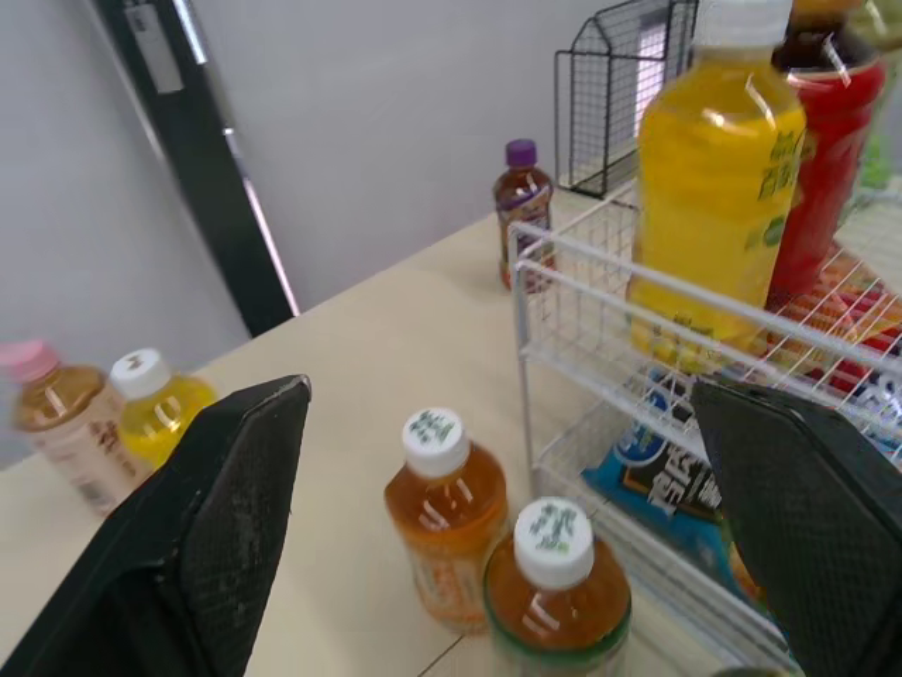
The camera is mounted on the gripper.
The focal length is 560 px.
Question: Choose which is wider in reality, the cap at pixel (553, 532) or the orange tea bottle at pixel (446, 499).
Answer: orange tea bottle

Question: In this photo, which way must the purple-capped bottle at pixel (524, 189) travel vertically to reach the orange tea bottle at pixel (446, 499): up or down?
Answer: down

Question: To land on the cap at pixel (553, 532), should the purple-capped bottle at pixel (524, 189) move up or down on screen?
Answer: down

Question: Look at the purple-capped bottle at pixel (524, 189). Is the cap at pixel (553, 532) farther from the camera than that, or closer?
Answer: closer

Question: What is the depth of the orange tea bottle at pixel (446, 499) relative to the purple-capped bottle at pixel (524, 189), as seen from the camera: closer or farther?
Answer: closer

